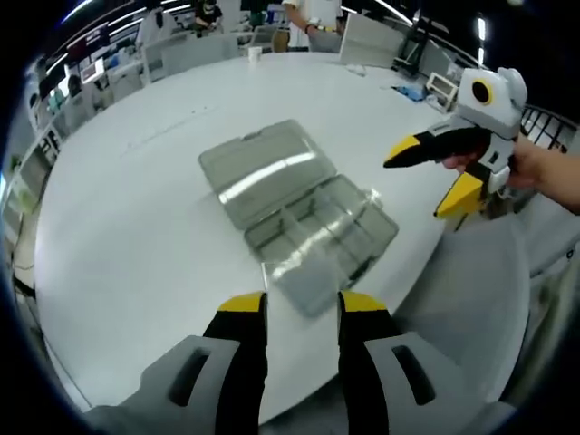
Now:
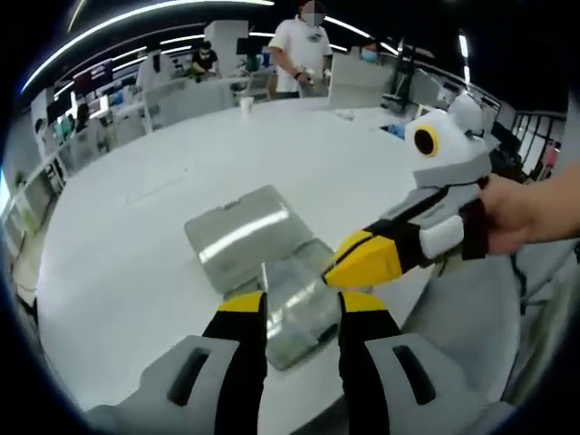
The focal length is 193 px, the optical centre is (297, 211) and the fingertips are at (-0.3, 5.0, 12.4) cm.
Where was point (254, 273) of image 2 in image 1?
[276, 207]
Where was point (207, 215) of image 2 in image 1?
[224, 145]
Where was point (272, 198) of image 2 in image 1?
[294, 133]
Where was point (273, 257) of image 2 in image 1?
[296, 191]
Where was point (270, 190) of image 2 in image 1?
[293, 124]
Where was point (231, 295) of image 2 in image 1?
[252, 233]
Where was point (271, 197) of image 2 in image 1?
[293, 131]
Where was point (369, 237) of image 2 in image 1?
[417, 145]
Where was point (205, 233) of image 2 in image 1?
[222, 164]
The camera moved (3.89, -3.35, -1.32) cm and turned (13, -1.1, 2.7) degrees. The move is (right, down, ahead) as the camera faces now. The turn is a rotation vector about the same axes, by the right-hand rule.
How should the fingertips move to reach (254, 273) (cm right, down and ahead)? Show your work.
Same point in image 1: (276, 207)
Lens distortion: too large to triangulate
Estimated depth ≈ 24.1 cm
Right of the camera ≈ -5.7 cm
Down from the camera ≈ 8.1 cm
Offset = (right, down, depth) - fingertips = (-5.7, 8.1, 24.1) - (-0.3, 5.0, 12.4) = (-5.4, 3.1, 11.7) cm
Is that point where the fingertips would close? no
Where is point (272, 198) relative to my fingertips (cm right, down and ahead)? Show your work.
Same point in image 1: (294, 133)
Lens distortion: small
Without the rotation = (294, 133) rotated by (-13, 1.1, -2.7) degrees = (295, 181)
Shift in x = 295 - 272 = 23 px
Pixels from centre = 295 - 297 = -2 px
Depth = (focal length × move right - pixels from centre × move ahead) / shift = (193 × 3.89 - (-2) × (-1.32)) / 23 = (750.77 - 2.64) / 23 = 748.13 / 23 = 32.5 cm
Right of the camera = (x - centre x) × depth / focal length = (272 - 297) × 32.5 / 193 = -4.2 cm
Down from the camera = (y - centre y) × depth / focal length = (198 - 211) × 32.5 / 193 = -2.2 cm
Offset = (right, down, depth) - fingertips = (-4.2, -2.2, 32.5) - (-0.3, 5.0, 12.4) = (-3.9, -7.2, 20.1) cm
Is that point where the fingertips would close? no
